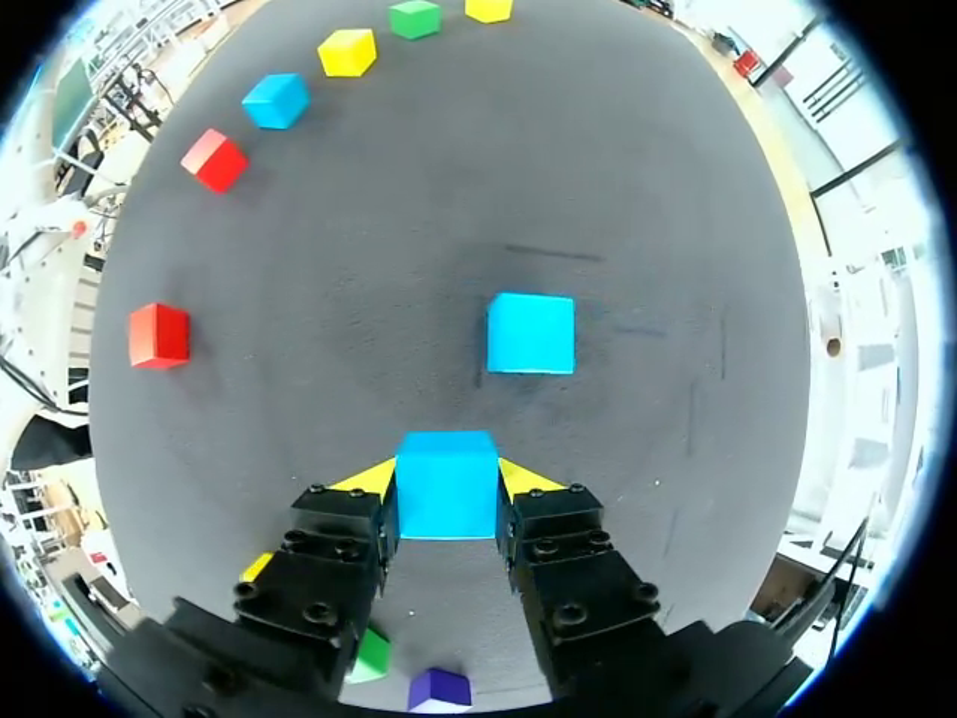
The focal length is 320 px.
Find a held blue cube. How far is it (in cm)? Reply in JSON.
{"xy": [446, 501], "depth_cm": 8.3}
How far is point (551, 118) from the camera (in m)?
0.158
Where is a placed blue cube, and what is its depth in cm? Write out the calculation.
Pixel: (530, 332)
Edge pixels: (531, 293), (531, 373)
Size in the image = 373 − 293 = 80 px
Real size ≈ 3.0 cm
Depth = focal length × real size / size in the image = 320 × 3.0 / 80 = 12.0 cm
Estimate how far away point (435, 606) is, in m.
0.130
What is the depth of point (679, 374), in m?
0.147
